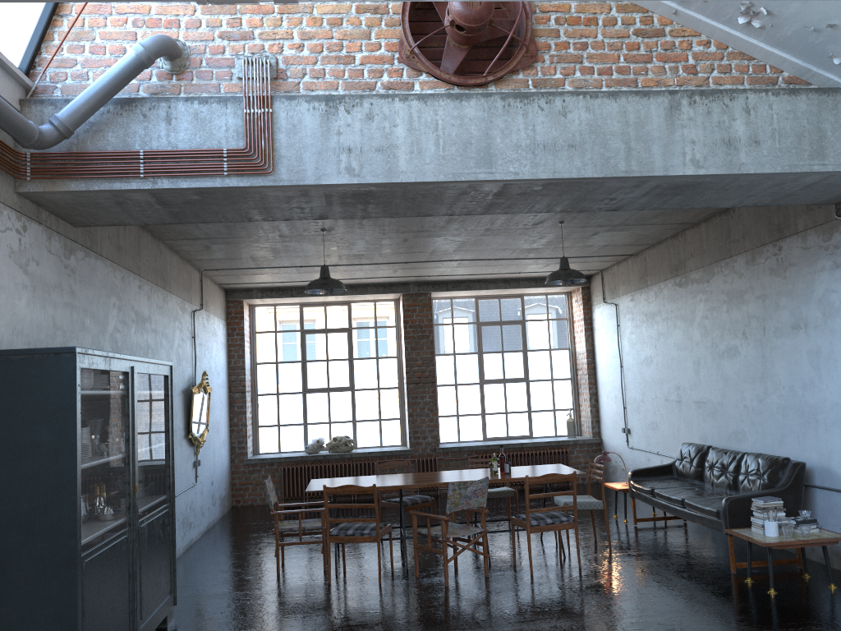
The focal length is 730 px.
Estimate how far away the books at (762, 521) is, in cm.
672.8
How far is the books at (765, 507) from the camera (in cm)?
673.4
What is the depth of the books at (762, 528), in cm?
670.5
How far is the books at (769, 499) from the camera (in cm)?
675.1
